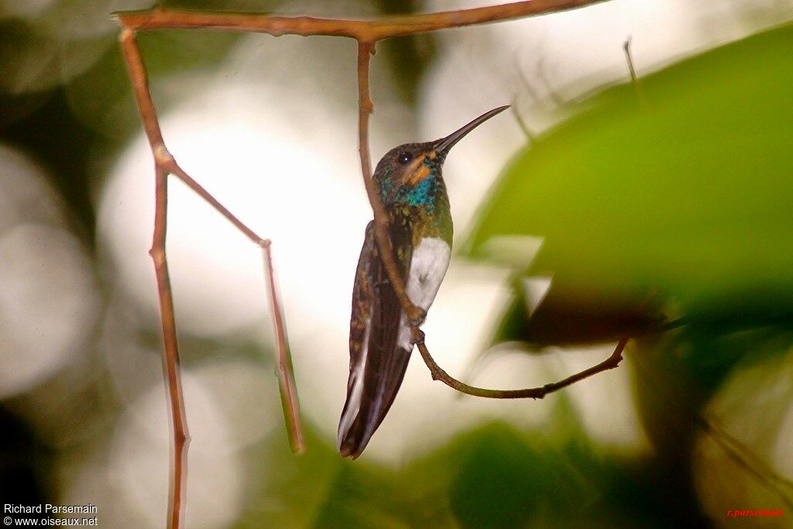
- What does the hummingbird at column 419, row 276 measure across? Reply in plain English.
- Side to side, the width of the hummingbird at column 419, row 276 is about 0.022m.
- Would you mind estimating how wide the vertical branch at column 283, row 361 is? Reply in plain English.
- The vertical branch at column 283, row 361 measures 0.003m across.
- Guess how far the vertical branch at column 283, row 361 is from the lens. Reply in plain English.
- In this image, the depth of the vertical branch at column 283, row 361 is roughly 0.194m.
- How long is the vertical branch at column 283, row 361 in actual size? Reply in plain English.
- The object referred to as the vertical branch at column 283, row 361 is roughly 0.049m long.
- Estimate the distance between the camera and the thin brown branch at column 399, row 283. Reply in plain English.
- The range from the camera to the thin brown branch at column 399, row 283 is 0.202m.
